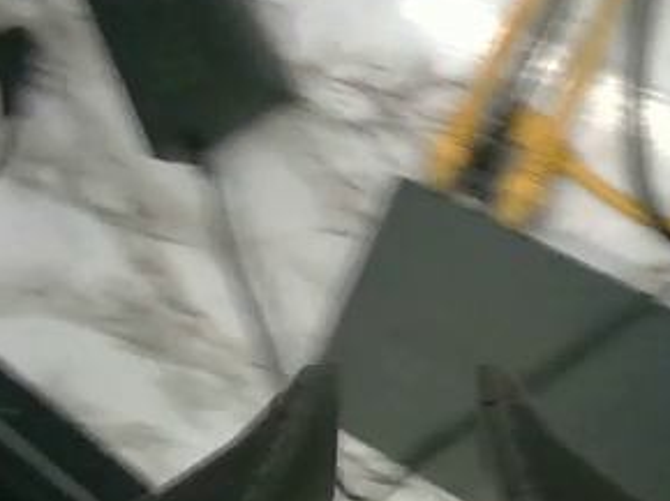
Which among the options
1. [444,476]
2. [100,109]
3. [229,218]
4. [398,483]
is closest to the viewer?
[444,476]

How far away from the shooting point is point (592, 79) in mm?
339

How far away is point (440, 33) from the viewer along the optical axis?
0.364m

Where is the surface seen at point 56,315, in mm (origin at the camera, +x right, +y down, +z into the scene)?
(-128, 30, 437)

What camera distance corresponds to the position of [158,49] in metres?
0.374

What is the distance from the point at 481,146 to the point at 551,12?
0.196 feet

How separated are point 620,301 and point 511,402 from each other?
0.666 ft

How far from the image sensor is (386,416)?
1.131 feet

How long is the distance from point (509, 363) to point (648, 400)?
51mm

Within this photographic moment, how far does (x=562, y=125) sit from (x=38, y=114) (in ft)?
0.815

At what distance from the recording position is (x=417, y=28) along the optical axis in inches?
14.47

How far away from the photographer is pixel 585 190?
33.9cm

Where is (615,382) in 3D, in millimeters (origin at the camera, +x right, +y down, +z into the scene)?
(99, 46, 310)

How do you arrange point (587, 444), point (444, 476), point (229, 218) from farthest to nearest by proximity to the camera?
1. point (229, 218)
2. point (444, 476)
3. point (587, 444)

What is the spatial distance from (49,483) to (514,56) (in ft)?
0.943

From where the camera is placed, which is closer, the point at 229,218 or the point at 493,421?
the point at 493,421

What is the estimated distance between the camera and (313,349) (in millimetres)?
385

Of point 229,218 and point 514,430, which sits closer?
point 514,430

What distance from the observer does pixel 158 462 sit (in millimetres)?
415

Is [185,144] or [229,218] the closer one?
[185,144]

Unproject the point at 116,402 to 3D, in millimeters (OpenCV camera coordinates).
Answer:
(-98, 69, 424)

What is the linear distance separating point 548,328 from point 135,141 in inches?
8.20

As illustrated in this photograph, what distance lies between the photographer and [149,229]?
0.418 metres
